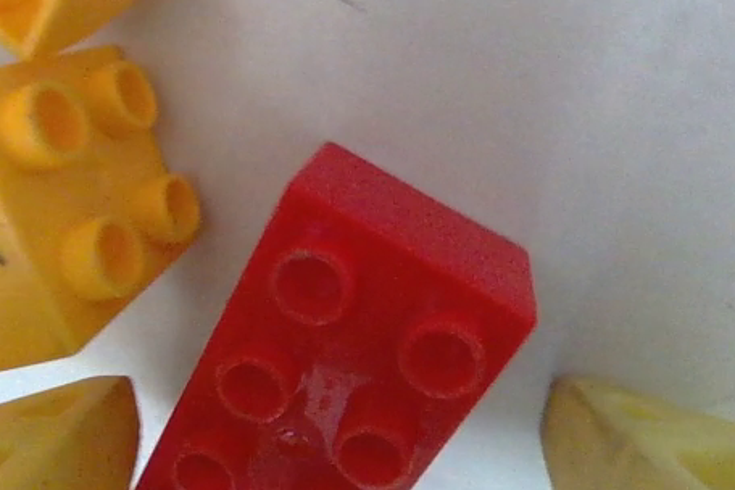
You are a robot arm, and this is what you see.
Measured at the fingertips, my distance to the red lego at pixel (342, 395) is 21 mm.
